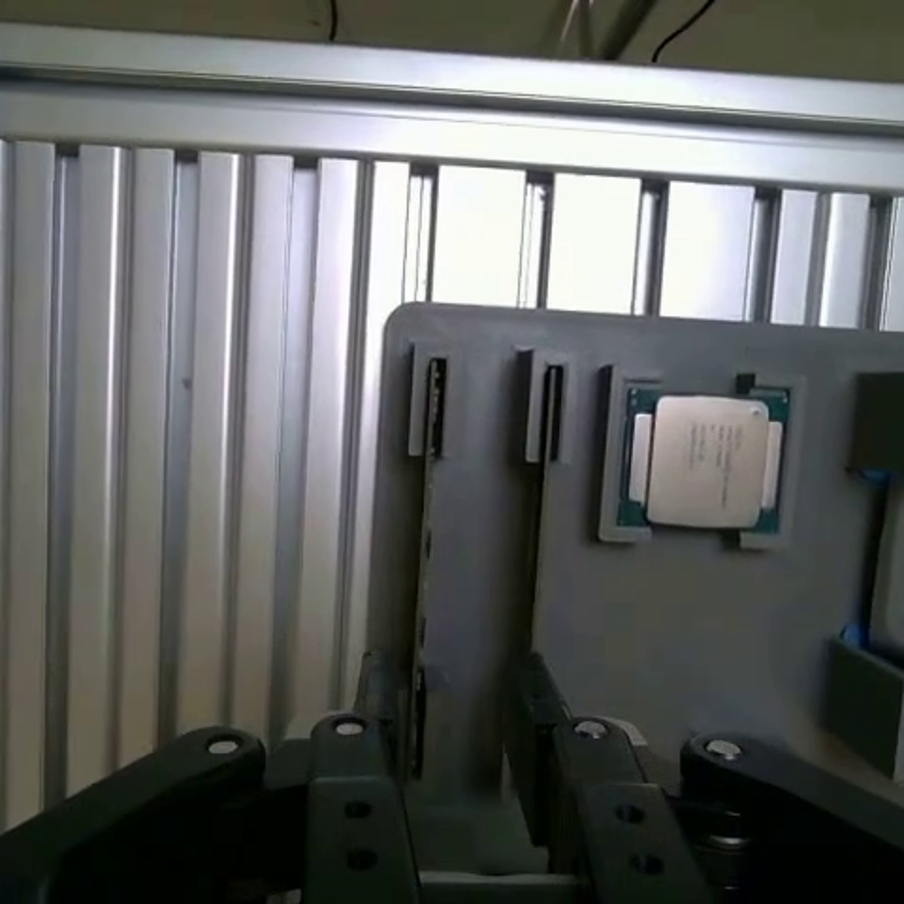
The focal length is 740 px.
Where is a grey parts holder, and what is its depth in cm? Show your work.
Pixel: (684, 631)
Opposite edges: (373, 548), (869, 574)
Size in pixels = sqrt((869 - 373)^2 + (574 - 548)^2) = 497 px
Physical size: about 17.3 cm
Depth = focal length * physical size / size in pixels = 740 * 17.3 / 497 = 25.8 cm
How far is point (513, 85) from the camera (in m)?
0.25
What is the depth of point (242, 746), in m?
0.10
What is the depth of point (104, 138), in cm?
24.8
